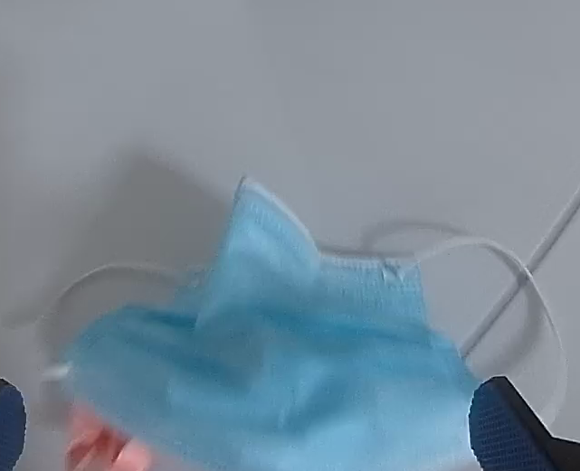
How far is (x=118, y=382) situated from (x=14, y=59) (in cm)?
26.7

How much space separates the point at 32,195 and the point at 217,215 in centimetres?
10.7

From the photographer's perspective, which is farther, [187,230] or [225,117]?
[225,117]

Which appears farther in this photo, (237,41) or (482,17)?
(237,41)

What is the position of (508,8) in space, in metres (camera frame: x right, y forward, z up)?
(0.115, 0.257, 0.117)

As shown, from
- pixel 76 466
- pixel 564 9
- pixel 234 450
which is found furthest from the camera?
pixel 564 9

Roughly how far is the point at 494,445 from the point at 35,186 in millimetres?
250

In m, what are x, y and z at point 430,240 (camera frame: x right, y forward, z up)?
(0.054, 0.209, -0.002)

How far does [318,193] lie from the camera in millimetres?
229

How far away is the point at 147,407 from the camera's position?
0.528ft

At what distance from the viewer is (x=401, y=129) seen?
23.5 cm

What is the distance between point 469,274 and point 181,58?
0.619 ft

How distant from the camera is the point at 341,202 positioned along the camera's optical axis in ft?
0.738

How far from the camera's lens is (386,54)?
10.12 inches

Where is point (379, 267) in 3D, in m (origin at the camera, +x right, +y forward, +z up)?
(0.034, 0.207, -0.012)

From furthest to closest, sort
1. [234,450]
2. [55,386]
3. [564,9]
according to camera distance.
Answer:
1. [564,9]
2. [55,386]
3. [234,450]

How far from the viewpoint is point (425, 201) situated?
0.712ft

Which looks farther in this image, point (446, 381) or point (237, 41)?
point (237, 41)

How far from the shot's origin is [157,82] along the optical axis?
282mm

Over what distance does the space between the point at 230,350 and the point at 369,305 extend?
0.051 meters

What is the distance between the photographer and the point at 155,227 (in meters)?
0.238

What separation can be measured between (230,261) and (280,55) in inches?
5.49

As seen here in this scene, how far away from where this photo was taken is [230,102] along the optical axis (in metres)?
0.263
